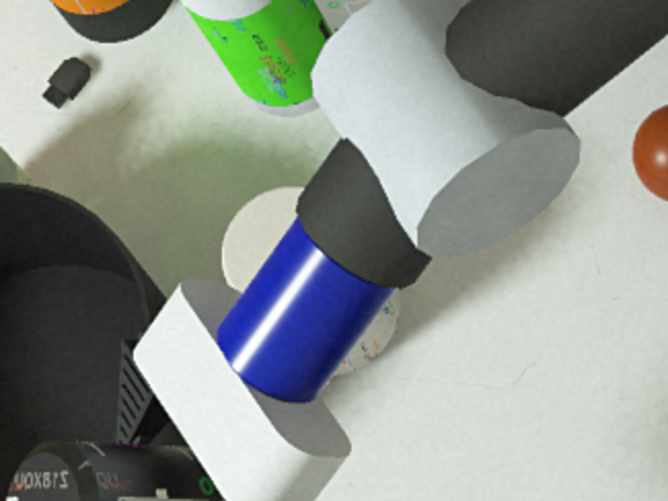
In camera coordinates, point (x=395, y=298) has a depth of 146 centimetres.
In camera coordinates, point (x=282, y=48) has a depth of 146 centimetres.
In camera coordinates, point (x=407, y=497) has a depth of 143 centimetres.
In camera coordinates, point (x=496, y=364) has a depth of 145 centimetres.
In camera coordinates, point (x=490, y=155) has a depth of 105 centimetres.
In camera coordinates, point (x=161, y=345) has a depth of 117 centimetres.
